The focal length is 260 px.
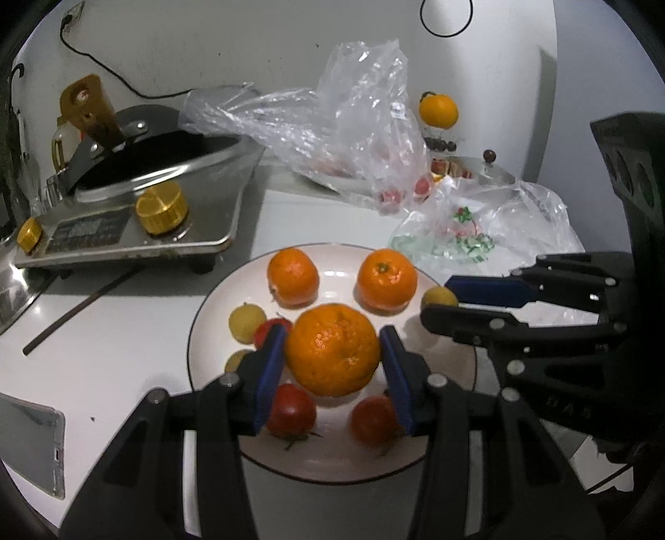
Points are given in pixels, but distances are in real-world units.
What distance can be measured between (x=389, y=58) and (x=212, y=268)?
1.213ft

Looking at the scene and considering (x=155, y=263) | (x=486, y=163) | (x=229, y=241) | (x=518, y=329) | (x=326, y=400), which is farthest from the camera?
(x=486, y=163)

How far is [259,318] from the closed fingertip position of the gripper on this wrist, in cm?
5.0

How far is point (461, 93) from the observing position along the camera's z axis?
538mm

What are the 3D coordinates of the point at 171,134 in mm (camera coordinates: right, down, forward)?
(-231, -197, 281)

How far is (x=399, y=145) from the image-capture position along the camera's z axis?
33.3 centimetres

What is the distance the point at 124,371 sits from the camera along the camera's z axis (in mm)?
130

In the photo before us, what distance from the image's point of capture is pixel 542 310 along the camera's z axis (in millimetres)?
203

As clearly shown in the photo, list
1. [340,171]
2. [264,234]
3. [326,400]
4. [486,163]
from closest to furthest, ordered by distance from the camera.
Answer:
[326,400] < [264,234] < [340,171] < [486,163]

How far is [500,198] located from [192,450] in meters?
0.41

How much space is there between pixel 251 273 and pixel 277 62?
53.7cm

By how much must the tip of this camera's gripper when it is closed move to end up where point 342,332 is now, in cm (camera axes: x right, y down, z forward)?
(0.5, -0.9, -3.0)

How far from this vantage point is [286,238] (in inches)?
11.03

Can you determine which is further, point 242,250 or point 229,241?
point 242,250

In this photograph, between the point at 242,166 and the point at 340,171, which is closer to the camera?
the point at 242,166

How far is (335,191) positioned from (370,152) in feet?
0.31

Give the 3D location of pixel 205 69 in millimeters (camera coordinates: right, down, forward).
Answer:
(-283, -454, 392)

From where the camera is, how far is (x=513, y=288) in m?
0.11

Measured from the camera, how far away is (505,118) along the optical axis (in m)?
0.60

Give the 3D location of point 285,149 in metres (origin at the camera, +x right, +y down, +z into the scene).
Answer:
(-0.064, -0.171, 0.334)

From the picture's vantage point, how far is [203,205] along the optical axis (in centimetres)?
17.3

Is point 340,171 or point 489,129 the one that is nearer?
point 340,171

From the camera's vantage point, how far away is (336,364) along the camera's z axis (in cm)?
9.5

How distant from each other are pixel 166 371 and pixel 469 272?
0.956 ft

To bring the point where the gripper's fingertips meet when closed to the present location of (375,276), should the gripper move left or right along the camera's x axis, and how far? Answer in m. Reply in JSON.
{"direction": "right", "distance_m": 0.031}

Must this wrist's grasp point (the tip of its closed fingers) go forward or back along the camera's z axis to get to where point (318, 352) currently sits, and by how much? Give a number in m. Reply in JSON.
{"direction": "back", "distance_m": 0.034}

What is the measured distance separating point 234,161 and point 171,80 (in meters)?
0.43
